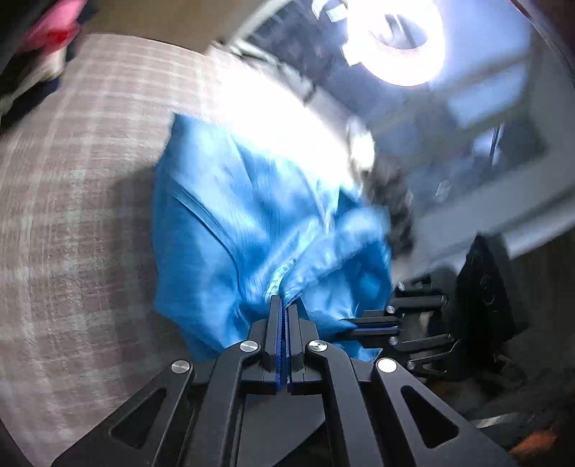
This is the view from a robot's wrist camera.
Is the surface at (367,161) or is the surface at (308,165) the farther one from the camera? the surface at (367,161)
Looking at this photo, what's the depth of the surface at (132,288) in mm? 133 mm
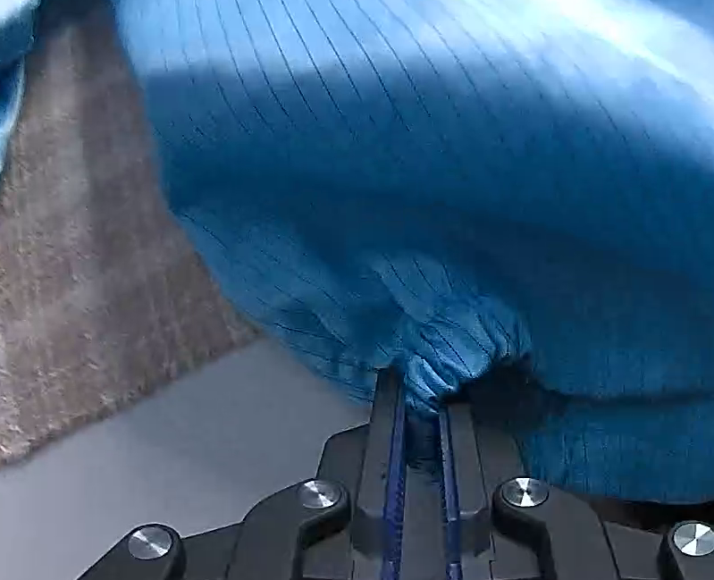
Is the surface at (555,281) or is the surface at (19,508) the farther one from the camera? the surface at (19,508)
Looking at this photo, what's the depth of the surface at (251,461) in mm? 144 mm
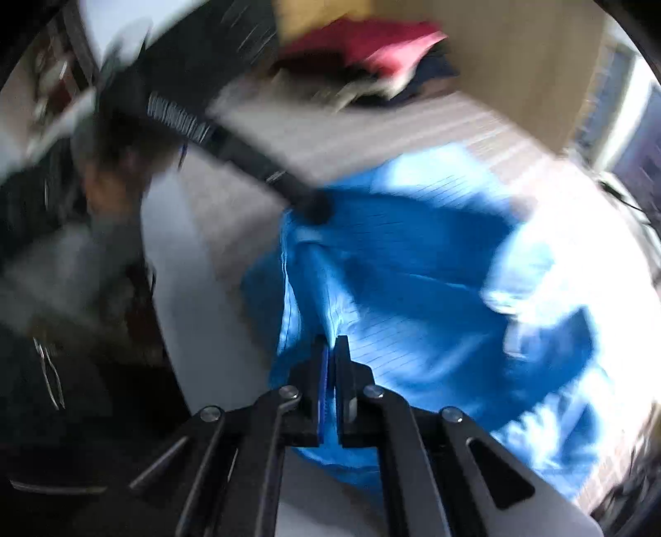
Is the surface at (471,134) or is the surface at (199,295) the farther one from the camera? the surface at (471,134)
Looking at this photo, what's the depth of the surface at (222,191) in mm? 340 mm
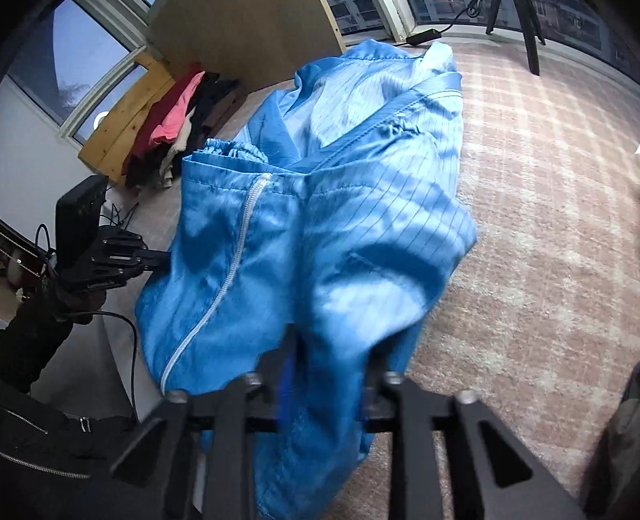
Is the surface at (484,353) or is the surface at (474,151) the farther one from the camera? the surface at (474,151)
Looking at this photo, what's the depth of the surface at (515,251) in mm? 112 mm
